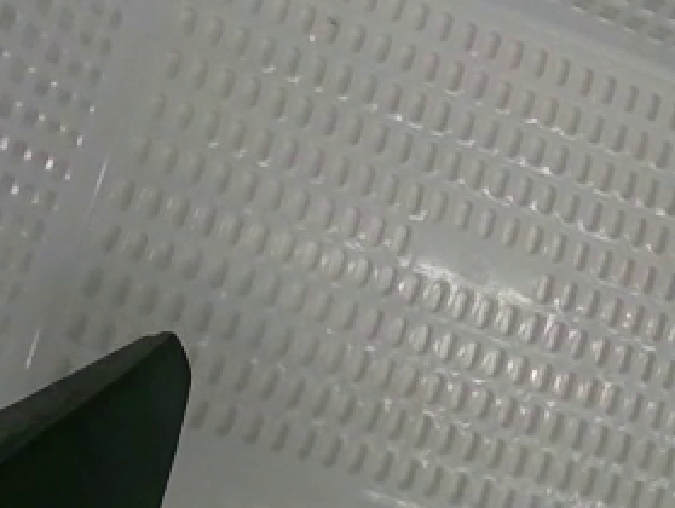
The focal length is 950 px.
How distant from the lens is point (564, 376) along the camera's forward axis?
0.35 meters

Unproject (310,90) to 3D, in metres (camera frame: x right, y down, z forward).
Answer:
(-0.008, -0.058, 0.342)

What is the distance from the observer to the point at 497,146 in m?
0.35

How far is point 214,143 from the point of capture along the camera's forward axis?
0.34m

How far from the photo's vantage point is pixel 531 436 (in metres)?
0.34

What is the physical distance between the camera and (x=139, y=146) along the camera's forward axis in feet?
1.11

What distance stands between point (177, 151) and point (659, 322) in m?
0.19

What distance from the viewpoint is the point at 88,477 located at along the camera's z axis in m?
0.12

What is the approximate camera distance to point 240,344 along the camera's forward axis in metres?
0.34

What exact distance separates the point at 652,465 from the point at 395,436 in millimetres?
99

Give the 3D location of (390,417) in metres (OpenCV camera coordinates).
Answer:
(0.020, 0.058, 0.342)

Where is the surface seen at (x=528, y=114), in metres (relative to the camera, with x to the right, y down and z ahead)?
(0.071, -0.052, 0.347)

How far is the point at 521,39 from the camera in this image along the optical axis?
13.64 inches

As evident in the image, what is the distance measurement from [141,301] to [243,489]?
73 millimetres

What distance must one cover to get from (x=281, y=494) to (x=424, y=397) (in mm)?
60

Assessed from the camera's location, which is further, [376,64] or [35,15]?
[376,64]

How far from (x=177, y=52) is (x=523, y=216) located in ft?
0.45

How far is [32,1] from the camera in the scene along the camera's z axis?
0.27 meters

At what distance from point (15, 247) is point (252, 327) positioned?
81 mm
